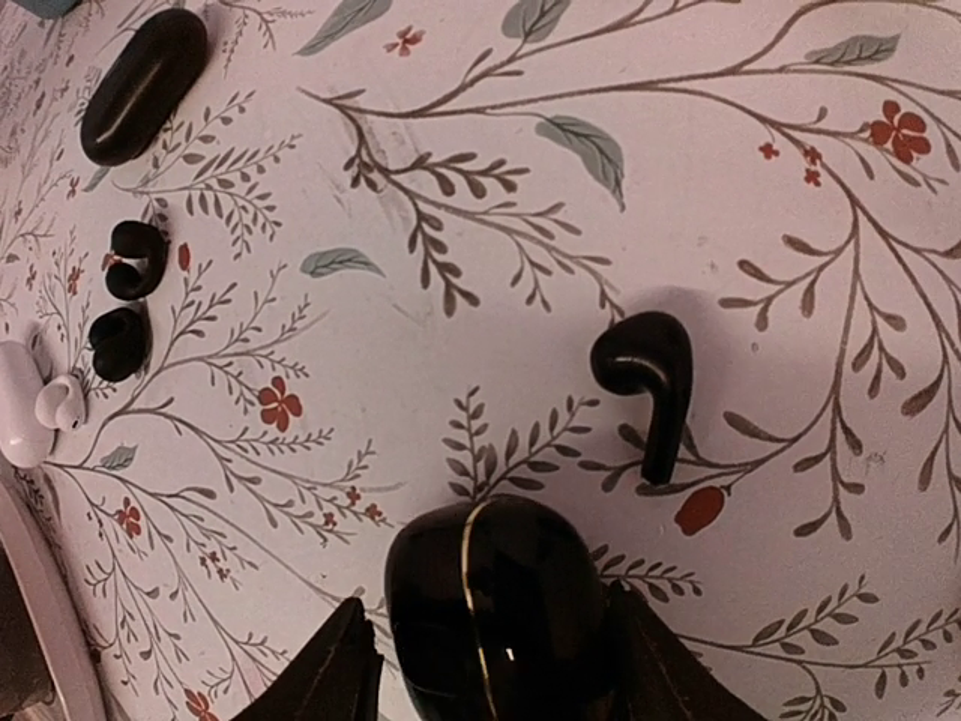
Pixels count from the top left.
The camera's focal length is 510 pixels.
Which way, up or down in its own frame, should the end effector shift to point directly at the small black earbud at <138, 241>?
For pointing at the small black earbud at <138, 241>, the required vertical shift in the tool frame is up.
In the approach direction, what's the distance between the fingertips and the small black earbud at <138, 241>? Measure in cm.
Along the tool axis, the small black earbud at <138, 241> sits beyond the tool tip by 7.8 centimetres.
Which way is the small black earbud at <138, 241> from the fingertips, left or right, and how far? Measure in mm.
The off-center distance of the small black earbud at <138, 241> from the gripper centerline is 111 millimetres to the left.
